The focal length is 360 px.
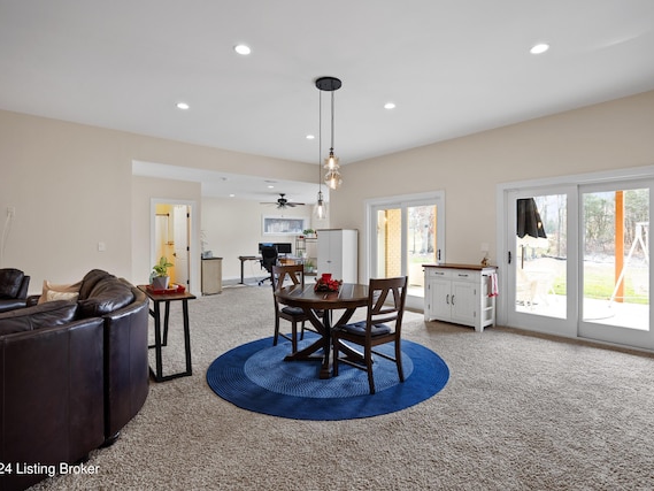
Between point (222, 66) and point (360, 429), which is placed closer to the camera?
point (360, 429)

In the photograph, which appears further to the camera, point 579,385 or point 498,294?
point 498,294

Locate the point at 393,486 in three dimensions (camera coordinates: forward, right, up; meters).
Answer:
(1.77, 0.33, -1.20)

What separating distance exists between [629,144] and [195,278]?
7417mm

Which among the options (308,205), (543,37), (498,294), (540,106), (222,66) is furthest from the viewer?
(308,205)

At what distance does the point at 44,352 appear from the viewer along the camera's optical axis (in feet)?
5.92

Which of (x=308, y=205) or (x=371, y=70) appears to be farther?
(x=308, y=205)

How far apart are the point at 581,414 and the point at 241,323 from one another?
4.02 metres

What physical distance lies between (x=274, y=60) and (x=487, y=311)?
4.00 metres

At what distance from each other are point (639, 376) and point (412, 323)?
2.52 metres

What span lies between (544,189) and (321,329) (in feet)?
11.2

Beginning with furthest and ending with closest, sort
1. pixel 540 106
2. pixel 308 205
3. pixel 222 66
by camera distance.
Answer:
pixel 308 205
pixel 540 106
pixel 222 66

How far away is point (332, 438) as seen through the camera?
2199 millimetres

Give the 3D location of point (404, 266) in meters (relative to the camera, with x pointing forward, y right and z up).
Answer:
(6.28, 1.36, -0.36)

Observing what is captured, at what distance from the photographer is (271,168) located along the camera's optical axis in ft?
22.1

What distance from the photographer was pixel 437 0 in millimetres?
2314

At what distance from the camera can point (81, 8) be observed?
8.07 feet

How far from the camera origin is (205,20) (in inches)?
101

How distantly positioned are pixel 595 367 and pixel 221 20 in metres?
4.36

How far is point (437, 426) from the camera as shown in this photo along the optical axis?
2.32m

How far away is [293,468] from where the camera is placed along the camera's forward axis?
1921 mm

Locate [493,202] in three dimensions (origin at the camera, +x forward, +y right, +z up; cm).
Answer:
(495, 234, 60)

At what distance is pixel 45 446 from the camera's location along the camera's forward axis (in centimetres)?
180
